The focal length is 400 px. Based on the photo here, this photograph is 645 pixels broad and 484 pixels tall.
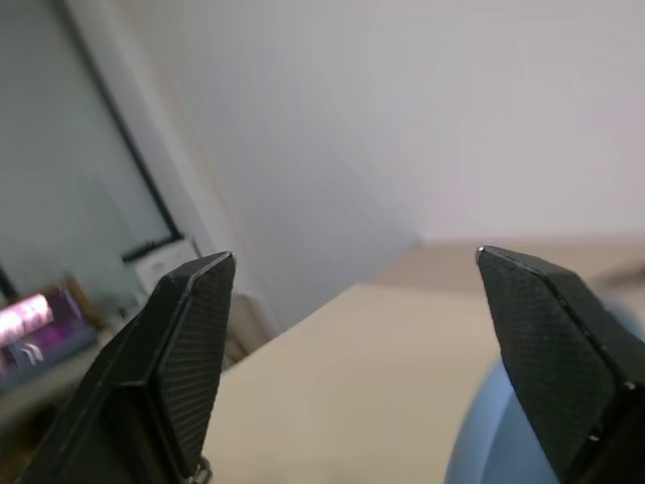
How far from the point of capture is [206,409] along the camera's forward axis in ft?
0.25

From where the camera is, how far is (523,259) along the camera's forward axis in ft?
0.28

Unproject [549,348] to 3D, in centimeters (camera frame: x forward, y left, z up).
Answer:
(7.1, -4.2, -1.9)

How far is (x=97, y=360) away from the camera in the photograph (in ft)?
0.20

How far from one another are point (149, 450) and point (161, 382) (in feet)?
0.04

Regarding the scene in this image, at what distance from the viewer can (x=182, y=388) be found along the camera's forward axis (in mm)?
66

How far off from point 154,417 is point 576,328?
0.224 feet

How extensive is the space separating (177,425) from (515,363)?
68 millimetres

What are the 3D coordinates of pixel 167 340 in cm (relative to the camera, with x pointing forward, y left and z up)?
(6.2, 2.3, -1.5)

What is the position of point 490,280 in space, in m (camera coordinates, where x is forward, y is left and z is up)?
(0.097, -0.042, -0.009)

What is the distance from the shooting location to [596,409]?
0.198ft

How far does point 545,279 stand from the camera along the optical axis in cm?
7.3

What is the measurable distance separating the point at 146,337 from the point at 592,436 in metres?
0.07

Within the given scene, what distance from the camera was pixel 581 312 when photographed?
6.6 cm

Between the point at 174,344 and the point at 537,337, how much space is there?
0.07 meters

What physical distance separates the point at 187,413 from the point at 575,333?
0.07m

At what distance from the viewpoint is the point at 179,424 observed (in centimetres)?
6.5

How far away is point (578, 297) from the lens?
0.07 m
